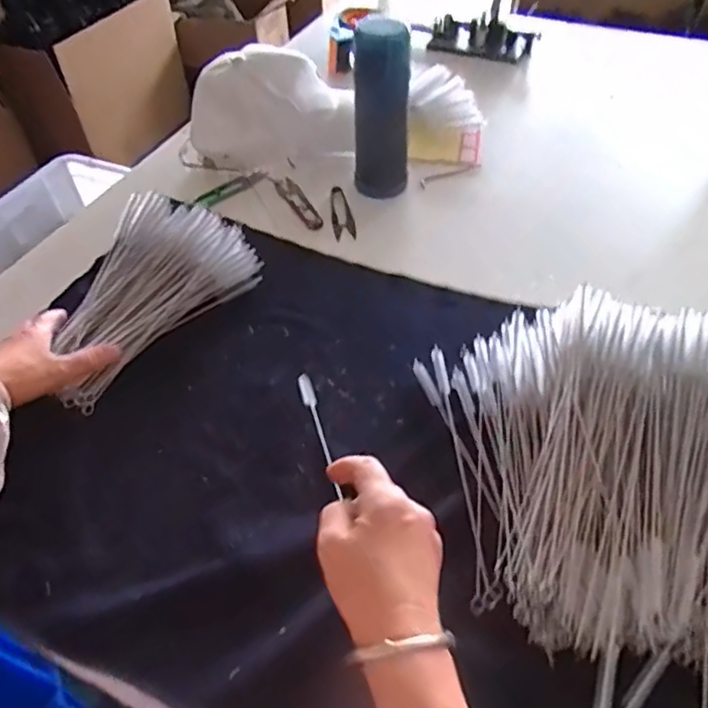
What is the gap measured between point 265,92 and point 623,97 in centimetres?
57.9

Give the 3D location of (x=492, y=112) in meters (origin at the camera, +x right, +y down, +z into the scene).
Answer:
(0.232, -0.407, 1.023)

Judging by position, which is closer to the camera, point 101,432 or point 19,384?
point 19,384

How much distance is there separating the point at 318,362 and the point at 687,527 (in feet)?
1.13

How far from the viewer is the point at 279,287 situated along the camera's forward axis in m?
0.68

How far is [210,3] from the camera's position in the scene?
6.569 ft

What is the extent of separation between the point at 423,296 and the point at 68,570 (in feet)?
1.37

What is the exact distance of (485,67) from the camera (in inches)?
40.06

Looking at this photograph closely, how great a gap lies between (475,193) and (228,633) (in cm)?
84.3

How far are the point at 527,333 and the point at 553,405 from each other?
76 mm

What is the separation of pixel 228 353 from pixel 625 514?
385 millimetres

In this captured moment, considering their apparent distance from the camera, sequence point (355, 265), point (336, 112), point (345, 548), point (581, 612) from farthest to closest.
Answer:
point (336, 112) > point (355, 265) > point (581, 612) > point (345, 548)

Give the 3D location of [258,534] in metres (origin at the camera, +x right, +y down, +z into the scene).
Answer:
(-0.074, 0.141, 0.475)

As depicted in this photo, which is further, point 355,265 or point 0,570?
point 355,265

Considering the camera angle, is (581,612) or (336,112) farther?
(336,112)

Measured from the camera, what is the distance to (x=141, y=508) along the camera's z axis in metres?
0.51

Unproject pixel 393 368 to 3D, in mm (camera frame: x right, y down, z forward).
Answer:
(38, 14, 593)

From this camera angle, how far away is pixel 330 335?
63.2 cm

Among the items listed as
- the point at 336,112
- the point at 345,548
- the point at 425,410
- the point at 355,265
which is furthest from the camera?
the point at 336,112

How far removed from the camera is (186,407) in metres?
0.57

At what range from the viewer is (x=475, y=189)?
3.463 feet

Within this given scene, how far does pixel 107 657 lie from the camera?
1.379 ft

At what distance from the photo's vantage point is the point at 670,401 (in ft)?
1.53
